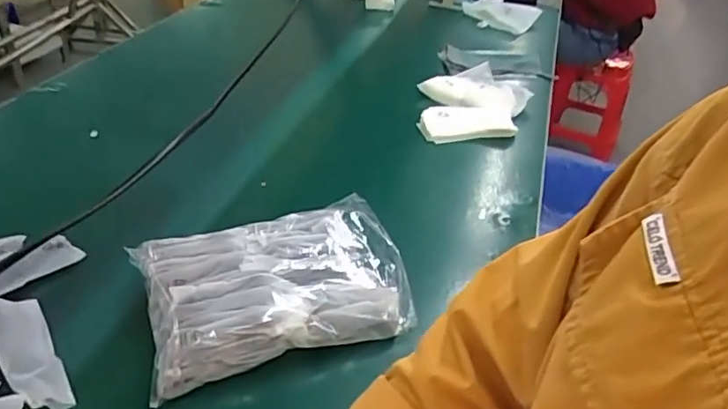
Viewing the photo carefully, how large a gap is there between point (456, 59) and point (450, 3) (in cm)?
37.6

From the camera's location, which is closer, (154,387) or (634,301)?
(634,301)

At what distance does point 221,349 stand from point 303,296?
4.27 inches

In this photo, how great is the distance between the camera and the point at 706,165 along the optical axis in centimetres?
22.9

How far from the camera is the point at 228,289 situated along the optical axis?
0.645m

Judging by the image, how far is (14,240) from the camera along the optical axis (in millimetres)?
721

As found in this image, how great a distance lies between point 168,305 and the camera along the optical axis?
2.080 ft

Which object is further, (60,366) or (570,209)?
(570,209)

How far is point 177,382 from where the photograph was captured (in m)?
0.593

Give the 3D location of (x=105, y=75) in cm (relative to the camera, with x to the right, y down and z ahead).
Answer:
(-59.2, -29.6, 129.4)

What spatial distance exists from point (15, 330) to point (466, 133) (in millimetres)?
811

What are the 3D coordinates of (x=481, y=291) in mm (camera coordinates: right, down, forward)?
(82, 61, 406)

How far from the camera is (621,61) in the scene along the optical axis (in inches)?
88.97

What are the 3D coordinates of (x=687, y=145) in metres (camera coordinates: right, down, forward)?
(0.142, -0.026, 0.256)

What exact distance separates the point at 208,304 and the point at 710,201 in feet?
1.702

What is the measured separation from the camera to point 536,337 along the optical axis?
33.0cm

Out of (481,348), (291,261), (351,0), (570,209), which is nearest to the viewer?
(481,348)

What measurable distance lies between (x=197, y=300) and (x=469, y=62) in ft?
3.429

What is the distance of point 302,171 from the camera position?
3.706 ft

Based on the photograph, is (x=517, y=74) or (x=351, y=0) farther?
(x=351, y=0)

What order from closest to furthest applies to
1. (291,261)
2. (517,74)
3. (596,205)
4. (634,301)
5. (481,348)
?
1. (634,301)
2. (596,205)
3. (481,348)
4. (291,261)
5. (517,74)

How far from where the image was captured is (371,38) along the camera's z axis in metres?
1.509

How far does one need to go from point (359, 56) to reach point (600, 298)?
1253mm
